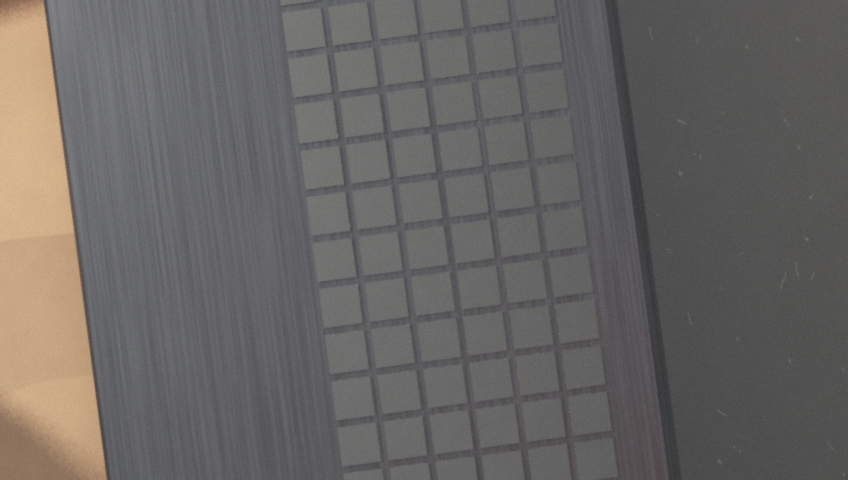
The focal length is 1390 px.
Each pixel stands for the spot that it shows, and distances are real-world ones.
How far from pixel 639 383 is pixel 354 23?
0.188 meters

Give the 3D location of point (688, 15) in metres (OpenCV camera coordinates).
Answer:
(0.099, -0.084, 0.519)

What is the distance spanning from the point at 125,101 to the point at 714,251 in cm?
24.4

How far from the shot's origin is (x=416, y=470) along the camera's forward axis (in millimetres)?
566

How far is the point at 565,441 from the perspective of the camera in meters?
0.567

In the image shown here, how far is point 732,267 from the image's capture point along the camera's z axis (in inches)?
20.18

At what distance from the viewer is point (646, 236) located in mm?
561

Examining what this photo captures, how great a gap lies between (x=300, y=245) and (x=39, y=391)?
12.6 centimetres

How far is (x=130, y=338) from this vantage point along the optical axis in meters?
0.567

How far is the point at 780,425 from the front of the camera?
1.635 feet

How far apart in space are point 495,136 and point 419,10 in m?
0.060

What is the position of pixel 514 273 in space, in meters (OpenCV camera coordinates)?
(0.037, 0.014, 0.566)

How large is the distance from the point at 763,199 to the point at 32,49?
1.000 feet

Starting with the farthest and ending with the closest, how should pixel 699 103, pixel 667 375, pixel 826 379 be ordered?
1. pixel 667 375
2. pixel 699 103
3. pixel 826 379

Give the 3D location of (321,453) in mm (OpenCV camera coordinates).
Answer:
(-42, 87, 567)

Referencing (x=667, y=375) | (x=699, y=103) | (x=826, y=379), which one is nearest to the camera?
(x=826, y=379)

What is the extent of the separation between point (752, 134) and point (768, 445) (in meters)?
0.114

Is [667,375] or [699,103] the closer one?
[699,103]

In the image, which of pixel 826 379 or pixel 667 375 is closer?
pixel 826 379

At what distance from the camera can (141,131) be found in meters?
0.568

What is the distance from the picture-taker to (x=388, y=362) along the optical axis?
566 mm

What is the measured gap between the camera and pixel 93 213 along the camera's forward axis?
0.568 meters
